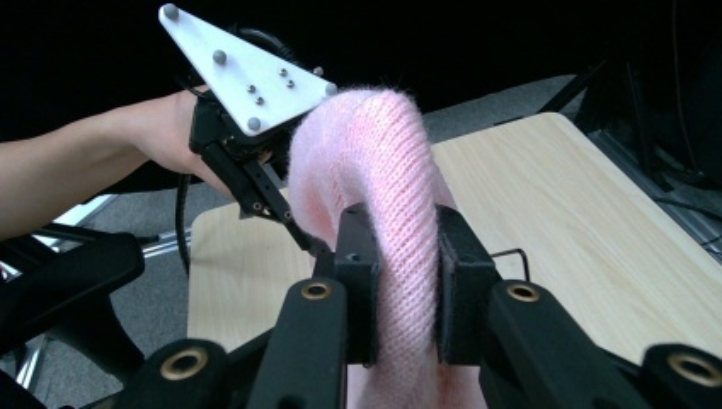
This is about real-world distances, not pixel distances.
Q: What is the Euclidean distance between the point at (399, 111) and the point at (87, 300)?
A: around 0.515 m
Q: Range to the knit? Not visible? Then just say 'not visible'.
A: around 0.082 m
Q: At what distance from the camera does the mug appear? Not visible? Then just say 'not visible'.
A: not visible
Q: Is the point at (475, 118) or is the point at (448, 321) the farther one from the camera?
A: the point at (475, 118)
